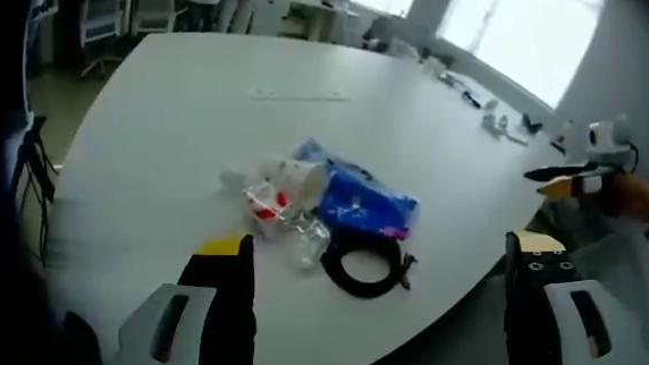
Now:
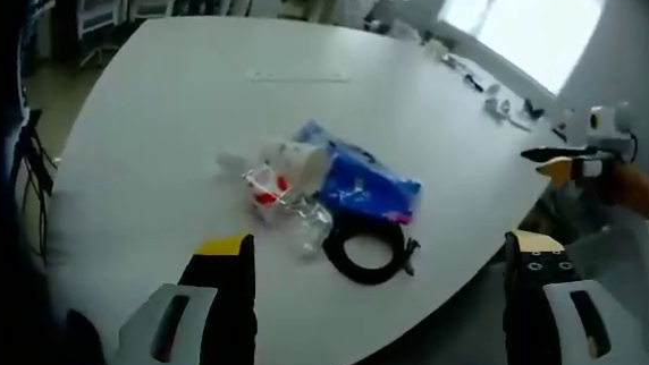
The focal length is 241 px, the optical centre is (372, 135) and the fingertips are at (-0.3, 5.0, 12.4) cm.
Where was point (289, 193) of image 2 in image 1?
[288, 209]
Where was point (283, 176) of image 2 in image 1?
[282, 192]
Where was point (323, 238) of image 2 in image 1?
[322, 252]
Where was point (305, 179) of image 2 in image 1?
[304, 195]
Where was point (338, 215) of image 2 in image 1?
[336, 231]
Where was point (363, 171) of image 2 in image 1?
[360, 189]
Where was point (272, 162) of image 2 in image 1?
[272, 179]
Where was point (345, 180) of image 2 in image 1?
[342, 197]
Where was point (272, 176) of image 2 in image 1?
[272, 192]
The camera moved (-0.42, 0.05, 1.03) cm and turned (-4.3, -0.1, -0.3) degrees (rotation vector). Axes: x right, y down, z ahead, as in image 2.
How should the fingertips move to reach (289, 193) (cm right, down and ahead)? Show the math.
In image 1: (288, 209)
Lens distortion: small
Corrected for the turn = (288, 209) rotated by (4.3, 0.1, 0.3) degrees = (290, 189)
Disparity in y = 189 − 193 = -4 px, too small to triangulate
Estimated depth ≈ 26.6 cm
Right of the camera ≈ -9.7 cm
Down from the camera ≈ 6.8 cm
From the fingertips = (right, down, depth) − fingertips = (-9.7, 6.8, 26.6) − (-0.3, 5.0, 12.4) = (-9.4, 1.8, 14.2) cm
Between the fingers? no
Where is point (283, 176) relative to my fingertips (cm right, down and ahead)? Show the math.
In image 1: (282, 192)
Lens distortion: small
Corrected for the turn = (282, 192) rotated by (4.3, 0.1, 0.3) degrees = (284, 173)
Disparity in y = 173 − 176 = -3 px, too small to triangulate
Estimated depth ≈ 27.9 cm
Right of the camera ≈ -11.0 cm
Down from the camera ≈ 5.0 cm
From the fingertips = (right, down, depth) − fingertips = (-11.0, 5.0, 27.9) − (-0.3, 5.0, 12.4) = (-10.7, 0.0, 15.5) cm
Between the fingers? no
